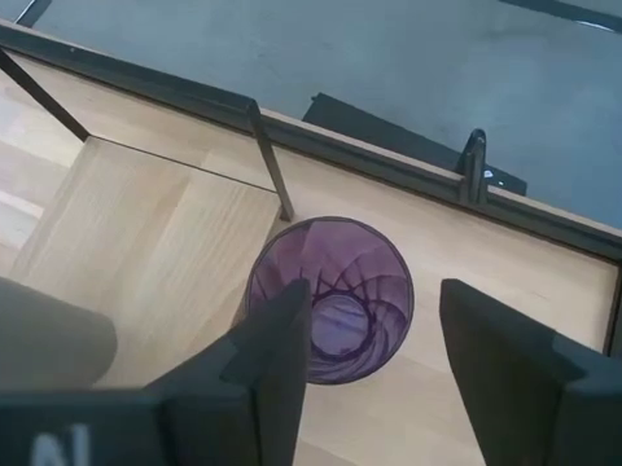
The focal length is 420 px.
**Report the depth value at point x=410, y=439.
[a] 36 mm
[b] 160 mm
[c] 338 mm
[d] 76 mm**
c

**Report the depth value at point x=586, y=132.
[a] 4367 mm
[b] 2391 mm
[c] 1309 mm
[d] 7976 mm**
c

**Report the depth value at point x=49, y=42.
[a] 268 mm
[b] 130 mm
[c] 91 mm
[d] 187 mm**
a

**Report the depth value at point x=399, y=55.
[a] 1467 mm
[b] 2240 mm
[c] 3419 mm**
a

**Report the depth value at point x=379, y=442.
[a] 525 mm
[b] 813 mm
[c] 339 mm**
c

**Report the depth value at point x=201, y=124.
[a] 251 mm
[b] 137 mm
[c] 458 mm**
c

